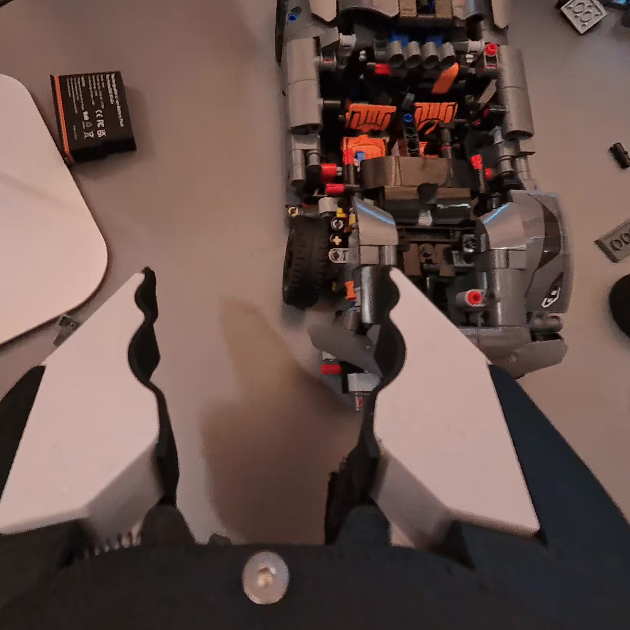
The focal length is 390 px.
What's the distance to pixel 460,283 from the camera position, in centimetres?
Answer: 18.2
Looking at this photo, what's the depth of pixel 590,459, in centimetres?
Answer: 20.5
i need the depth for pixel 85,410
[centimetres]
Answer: 7.2
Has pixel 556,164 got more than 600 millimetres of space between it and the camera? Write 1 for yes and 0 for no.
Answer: 0
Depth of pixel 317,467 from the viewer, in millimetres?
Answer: 183
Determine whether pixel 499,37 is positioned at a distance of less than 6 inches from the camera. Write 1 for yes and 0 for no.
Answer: 0
